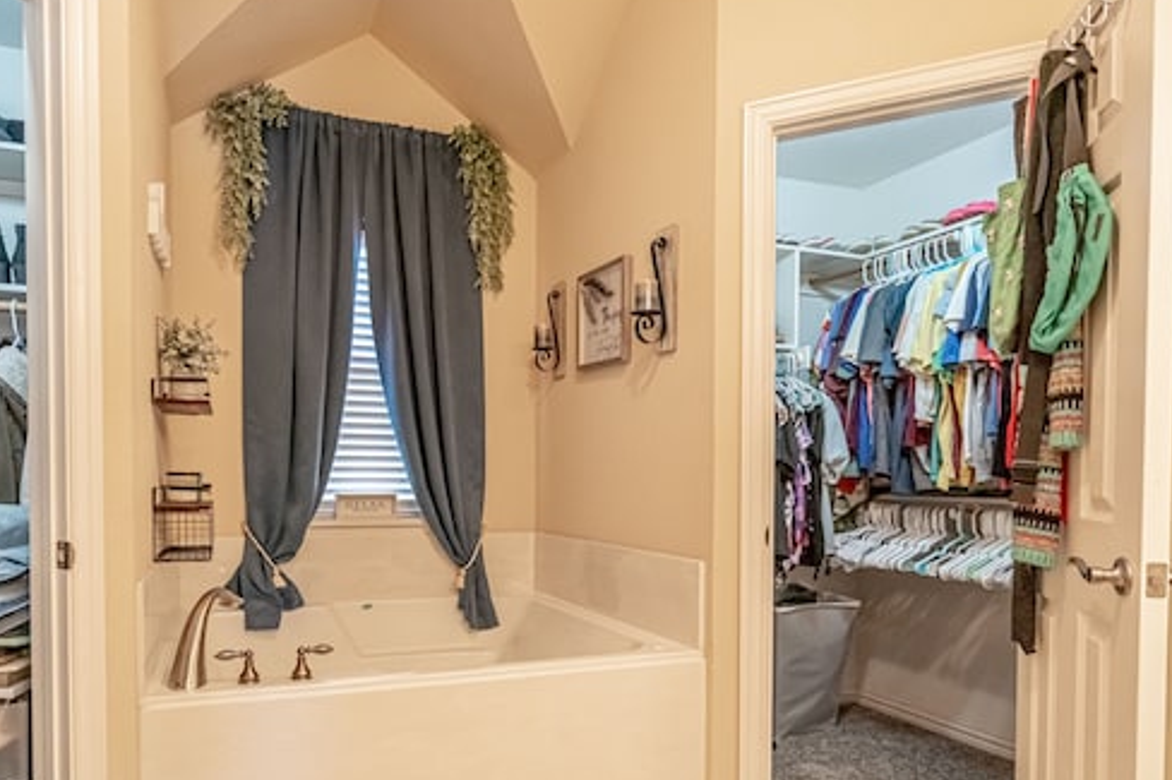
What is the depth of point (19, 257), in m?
2.559
